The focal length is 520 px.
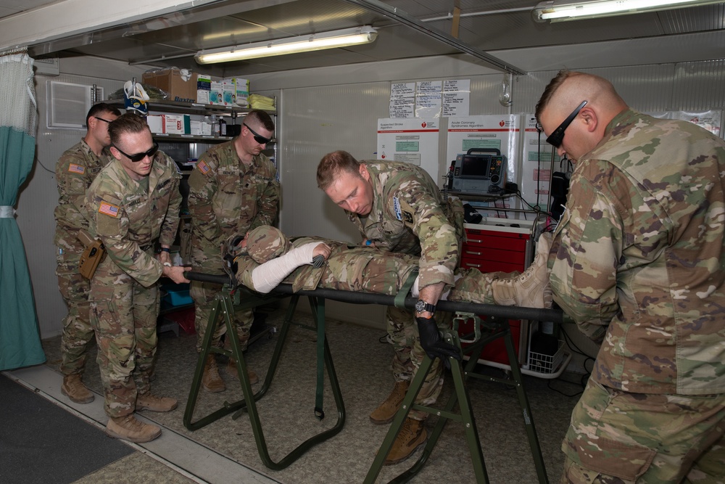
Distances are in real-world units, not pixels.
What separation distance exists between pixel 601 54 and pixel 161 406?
377 centimetres

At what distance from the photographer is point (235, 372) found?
12.2ft

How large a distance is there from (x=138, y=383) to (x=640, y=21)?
375 centimetres

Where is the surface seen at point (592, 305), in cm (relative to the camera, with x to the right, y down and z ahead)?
(64, 17, 143)

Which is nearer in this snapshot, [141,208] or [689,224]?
[689,224]

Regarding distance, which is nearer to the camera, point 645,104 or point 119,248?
point 119,248

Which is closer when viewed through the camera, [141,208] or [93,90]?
[141,208]

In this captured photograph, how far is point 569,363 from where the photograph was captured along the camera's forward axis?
3.92 m

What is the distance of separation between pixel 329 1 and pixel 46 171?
292cm

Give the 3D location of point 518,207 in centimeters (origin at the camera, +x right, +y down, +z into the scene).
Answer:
(123, -27, 405)

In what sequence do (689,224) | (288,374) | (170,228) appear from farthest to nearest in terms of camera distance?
(288,374) → (170,228) → (689,224)

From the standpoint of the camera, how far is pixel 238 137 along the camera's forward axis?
12.0 feet

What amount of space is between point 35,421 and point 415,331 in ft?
7.53

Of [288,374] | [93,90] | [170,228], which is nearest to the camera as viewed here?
[170,228]

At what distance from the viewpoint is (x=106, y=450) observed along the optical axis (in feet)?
8.99

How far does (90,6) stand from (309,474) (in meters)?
2.72

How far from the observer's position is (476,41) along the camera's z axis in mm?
3836

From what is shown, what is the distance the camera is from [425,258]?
6.70 feet

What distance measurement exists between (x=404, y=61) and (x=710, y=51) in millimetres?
2235

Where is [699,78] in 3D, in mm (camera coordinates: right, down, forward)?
(2220, -1073, 3395)

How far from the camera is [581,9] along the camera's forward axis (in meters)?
2.58

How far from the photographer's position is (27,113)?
3.54 metres

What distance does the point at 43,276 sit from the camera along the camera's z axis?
4.37 m
